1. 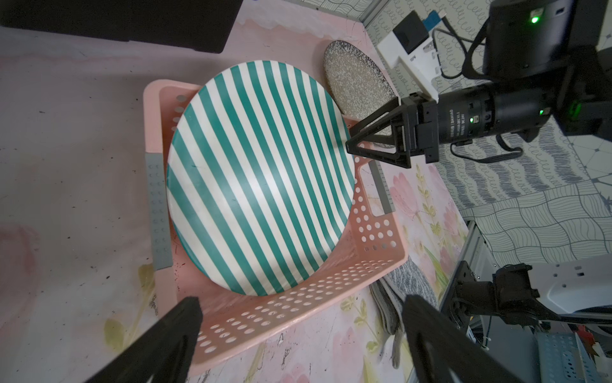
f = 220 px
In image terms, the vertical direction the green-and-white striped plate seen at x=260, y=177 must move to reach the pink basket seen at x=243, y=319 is down.
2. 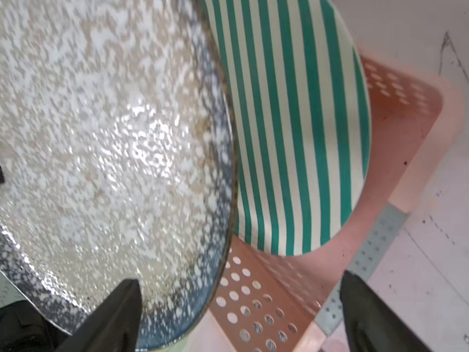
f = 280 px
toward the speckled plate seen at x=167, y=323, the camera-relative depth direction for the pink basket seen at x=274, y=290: closer
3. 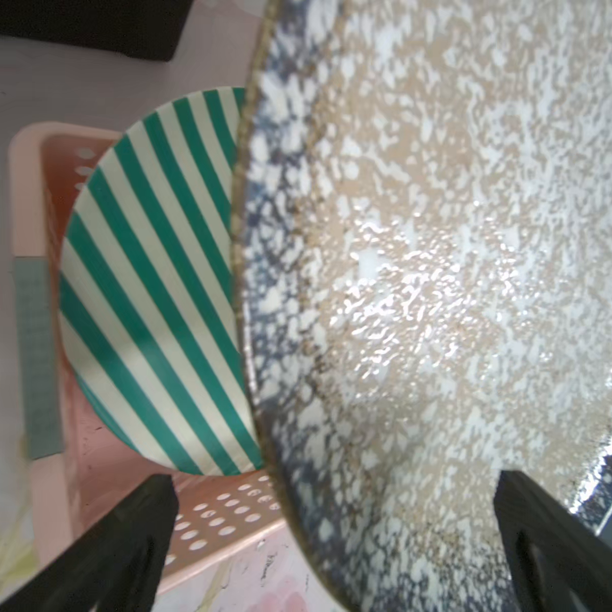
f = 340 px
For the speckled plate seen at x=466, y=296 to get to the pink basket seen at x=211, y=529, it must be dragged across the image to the left.
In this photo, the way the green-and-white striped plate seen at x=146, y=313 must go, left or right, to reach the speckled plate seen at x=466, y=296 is right.
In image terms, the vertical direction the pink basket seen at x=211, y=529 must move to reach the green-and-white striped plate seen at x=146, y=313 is up.
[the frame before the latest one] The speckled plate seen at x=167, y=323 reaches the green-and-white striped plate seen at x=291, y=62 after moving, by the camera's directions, 8 centimeters right, 15 centimeters up and 6 centimeters forward.
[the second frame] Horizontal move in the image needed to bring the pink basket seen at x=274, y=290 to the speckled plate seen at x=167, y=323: left.
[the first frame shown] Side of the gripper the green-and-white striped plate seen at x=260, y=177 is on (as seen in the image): left
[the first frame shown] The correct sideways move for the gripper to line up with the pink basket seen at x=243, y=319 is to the left.
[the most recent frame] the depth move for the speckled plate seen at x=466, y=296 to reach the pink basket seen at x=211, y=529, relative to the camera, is farther
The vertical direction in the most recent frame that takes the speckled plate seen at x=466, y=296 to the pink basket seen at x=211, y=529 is down.
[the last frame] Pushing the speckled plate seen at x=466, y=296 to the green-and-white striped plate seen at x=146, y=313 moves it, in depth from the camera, farther
